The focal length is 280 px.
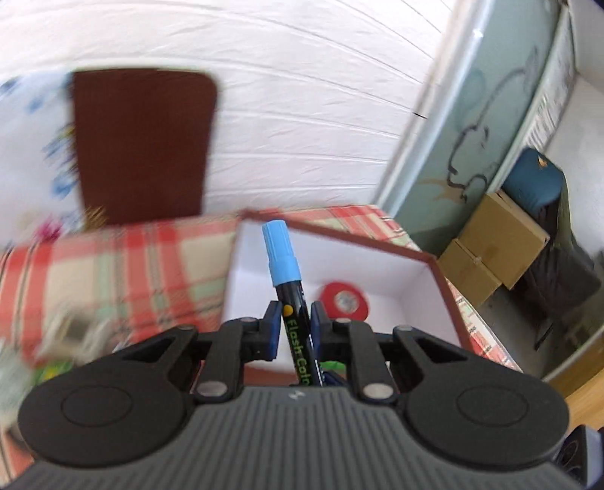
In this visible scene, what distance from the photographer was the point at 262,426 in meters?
0.050

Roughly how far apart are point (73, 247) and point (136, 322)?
154 mm

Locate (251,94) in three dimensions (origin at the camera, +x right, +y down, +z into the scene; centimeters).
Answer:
(-6.3, -21.9, 37.0)

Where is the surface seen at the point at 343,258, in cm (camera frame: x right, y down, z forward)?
(6.3, 1.8, 35.8)

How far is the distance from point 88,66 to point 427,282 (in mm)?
526

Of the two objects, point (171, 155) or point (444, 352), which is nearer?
point (444, 352)

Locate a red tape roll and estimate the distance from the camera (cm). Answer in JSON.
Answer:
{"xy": [345, 302], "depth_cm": 36.6}

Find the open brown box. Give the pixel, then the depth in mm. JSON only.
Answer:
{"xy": [435, 287], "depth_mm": 349}

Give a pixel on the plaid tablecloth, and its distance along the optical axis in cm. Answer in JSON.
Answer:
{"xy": [125, 264], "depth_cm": 31.4}

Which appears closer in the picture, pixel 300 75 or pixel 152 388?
pixel 152 388

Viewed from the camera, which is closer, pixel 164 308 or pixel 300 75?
pixel 164 308

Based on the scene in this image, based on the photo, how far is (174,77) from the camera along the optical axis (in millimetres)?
282

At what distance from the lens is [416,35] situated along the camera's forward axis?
417 millimetres

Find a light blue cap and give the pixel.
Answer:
(283, 260)

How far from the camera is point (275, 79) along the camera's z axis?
37.1 centimetres

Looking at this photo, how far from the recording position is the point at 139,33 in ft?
0.746

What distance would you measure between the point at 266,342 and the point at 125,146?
334mm

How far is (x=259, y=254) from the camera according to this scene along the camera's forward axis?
1.135 feet

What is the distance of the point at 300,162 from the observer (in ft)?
1.684

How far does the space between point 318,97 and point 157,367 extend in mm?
468

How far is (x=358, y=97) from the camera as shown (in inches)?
18.49
